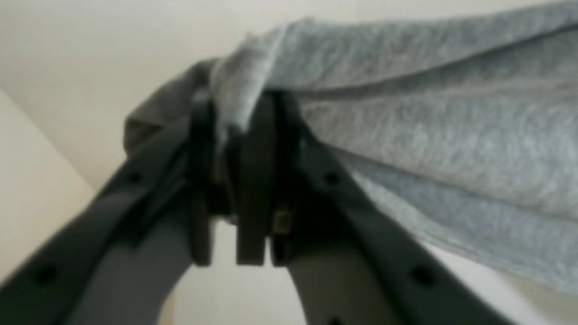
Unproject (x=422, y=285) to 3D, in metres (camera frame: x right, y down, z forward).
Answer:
(0.019, 0.018, 0.065)

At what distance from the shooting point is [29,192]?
60.8cm

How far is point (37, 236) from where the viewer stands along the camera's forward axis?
2.019 ft

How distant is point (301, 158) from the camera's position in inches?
3.71

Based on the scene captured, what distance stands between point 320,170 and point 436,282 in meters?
0.033

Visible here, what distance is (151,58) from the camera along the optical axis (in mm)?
547

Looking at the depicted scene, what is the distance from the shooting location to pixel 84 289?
2.32 inches

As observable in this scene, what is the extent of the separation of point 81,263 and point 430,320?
0.165 feet

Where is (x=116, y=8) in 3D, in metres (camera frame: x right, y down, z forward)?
(-0.214, -0.191, 0.490)

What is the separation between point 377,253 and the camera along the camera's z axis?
6.9 centimetres

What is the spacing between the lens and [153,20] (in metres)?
0.505

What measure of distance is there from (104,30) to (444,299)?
55.6cm

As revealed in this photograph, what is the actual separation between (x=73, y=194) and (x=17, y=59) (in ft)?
0.832

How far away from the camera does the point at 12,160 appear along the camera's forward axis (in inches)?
22.92

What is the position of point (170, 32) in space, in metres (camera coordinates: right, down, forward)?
(-0.153, -0.168, 0.518)

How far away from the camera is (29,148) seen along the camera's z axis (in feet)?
2.018

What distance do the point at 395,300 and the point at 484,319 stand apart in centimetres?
1.1
